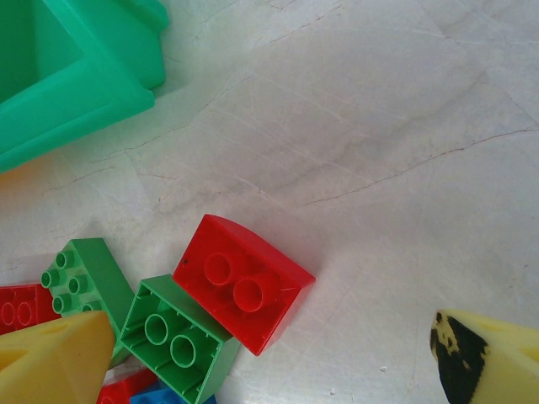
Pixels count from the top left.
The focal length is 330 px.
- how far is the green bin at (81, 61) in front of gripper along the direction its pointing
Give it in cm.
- 7.8 cm
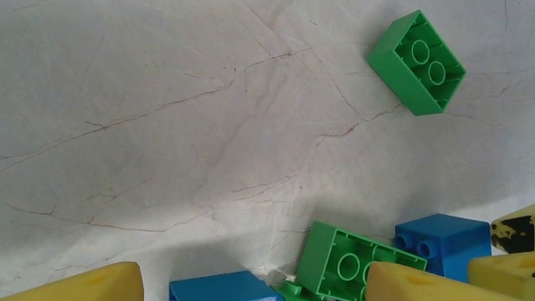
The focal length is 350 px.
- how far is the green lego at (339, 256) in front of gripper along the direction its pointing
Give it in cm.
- 5.8 cm
